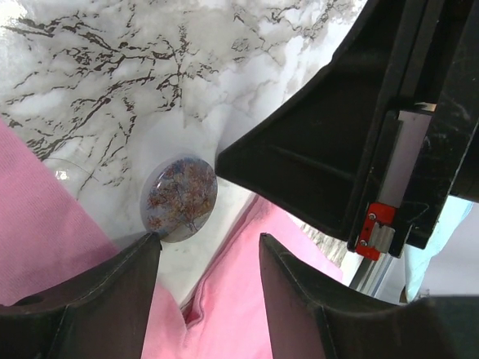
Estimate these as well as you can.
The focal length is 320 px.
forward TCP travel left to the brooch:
1.7 centimetres
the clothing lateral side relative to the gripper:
left
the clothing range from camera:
10.4 centimetres
